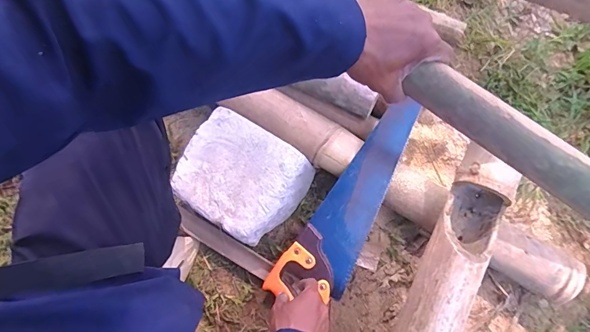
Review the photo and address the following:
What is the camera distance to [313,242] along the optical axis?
640 mm

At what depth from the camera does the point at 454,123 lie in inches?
14.31

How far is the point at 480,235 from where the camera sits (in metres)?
0.585

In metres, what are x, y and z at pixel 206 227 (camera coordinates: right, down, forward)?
(-0.172, 0.119, 0.687)

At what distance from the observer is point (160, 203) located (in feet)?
1.660

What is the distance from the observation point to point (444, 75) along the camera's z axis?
35.0cm

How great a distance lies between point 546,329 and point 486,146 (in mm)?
513

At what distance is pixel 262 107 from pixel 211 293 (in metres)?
0.369

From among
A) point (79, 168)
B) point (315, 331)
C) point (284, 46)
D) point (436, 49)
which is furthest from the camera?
point (315, 331)

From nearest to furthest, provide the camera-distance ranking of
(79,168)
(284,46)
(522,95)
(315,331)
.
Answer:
(284,46) → (79,168) → (315,331) → (522,95)

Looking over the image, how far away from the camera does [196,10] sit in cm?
25.9

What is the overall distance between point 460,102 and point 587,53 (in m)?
0.631

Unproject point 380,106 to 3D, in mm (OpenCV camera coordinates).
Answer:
(168, -118, 691)

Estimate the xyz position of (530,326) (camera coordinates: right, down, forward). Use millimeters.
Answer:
(438, 299, 655)

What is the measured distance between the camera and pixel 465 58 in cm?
74.7

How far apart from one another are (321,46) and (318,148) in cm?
36.2

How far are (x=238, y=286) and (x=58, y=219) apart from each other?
1.182 ft

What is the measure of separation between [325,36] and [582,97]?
716mm

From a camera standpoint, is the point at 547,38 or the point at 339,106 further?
the point at 547,38

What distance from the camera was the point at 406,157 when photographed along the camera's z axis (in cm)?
72.0

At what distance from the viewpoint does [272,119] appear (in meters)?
0.656

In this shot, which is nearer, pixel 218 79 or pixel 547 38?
pixel 218 79

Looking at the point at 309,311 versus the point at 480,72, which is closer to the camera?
the point at 309,311
